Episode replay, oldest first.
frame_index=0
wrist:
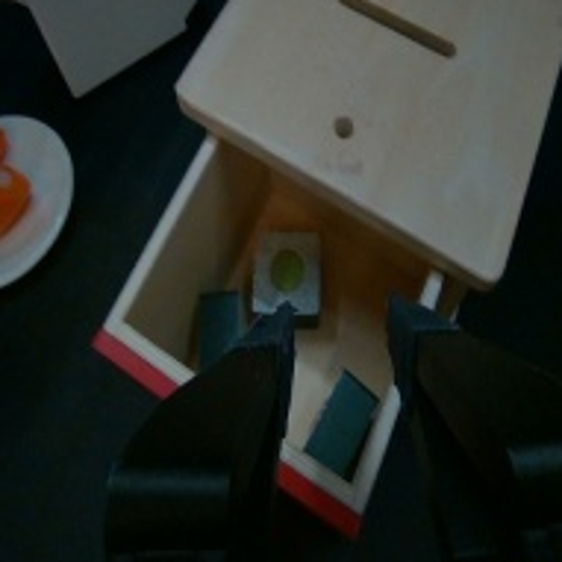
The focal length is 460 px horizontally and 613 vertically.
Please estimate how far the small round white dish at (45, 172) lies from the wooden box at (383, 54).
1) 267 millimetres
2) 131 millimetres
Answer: 1
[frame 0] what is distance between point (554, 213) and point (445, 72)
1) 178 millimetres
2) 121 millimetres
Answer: 1
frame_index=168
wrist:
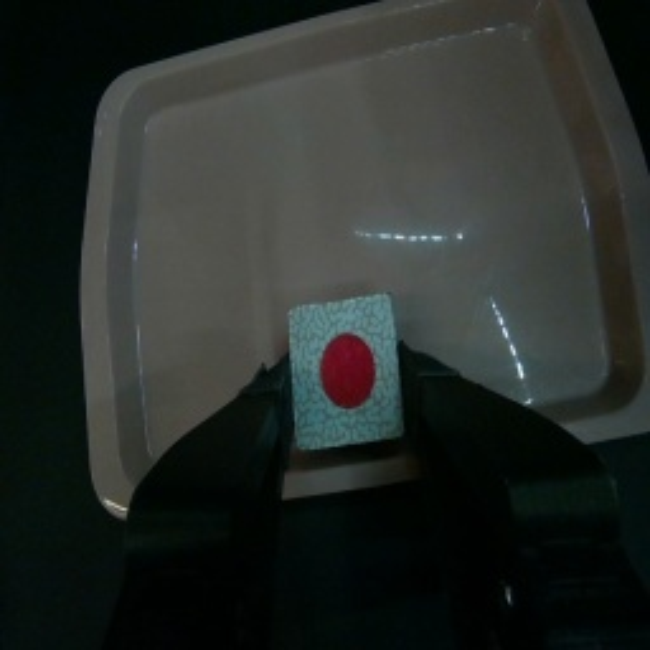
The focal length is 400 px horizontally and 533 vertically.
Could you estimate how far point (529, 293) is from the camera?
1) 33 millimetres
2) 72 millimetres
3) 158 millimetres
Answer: 3
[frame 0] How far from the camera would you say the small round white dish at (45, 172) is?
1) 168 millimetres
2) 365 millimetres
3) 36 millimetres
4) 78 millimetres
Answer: 2
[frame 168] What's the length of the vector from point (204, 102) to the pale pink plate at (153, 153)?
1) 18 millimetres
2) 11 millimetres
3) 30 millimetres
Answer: 3
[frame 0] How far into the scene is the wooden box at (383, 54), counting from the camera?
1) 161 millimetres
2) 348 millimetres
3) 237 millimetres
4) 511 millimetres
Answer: 3
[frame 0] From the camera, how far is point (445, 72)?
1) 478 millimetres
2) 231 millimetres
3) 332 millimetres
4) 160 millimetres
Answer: 2
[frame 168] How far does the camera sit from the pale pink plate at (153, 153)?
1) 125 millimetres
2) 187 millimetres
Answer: 2
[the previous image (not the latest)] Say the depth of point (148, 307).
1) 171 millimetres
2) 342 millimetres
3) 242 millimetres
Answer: 3
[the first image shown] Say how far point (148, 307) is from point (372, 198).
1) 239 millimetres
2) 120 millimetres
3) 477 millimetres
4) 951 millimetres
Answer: 2
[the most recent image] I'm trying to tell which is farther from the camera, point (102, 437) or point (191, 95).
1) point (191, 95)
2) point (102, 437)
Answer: 1
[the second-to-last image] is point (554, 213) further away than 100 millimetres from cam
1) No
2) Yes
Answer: 2
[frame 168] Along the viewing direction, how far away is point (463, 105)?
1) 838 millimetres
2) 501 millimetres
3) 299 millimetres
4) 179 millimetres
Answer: 4
